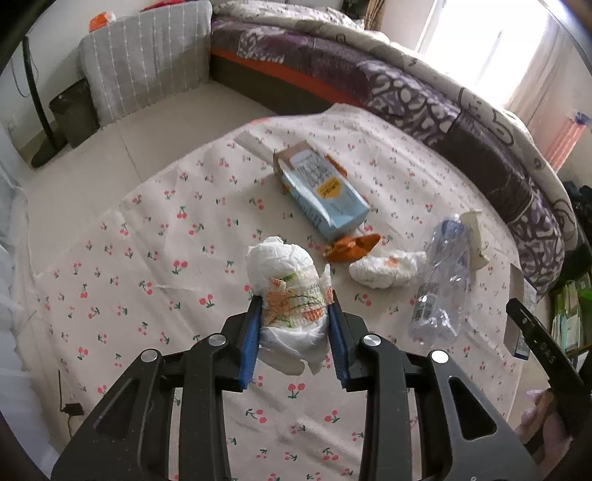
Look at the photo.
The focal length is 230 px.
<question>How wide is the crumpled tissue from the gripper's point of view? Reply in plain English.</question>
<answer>The width across the crumpled tissue works out to 3.2cm.</answer>
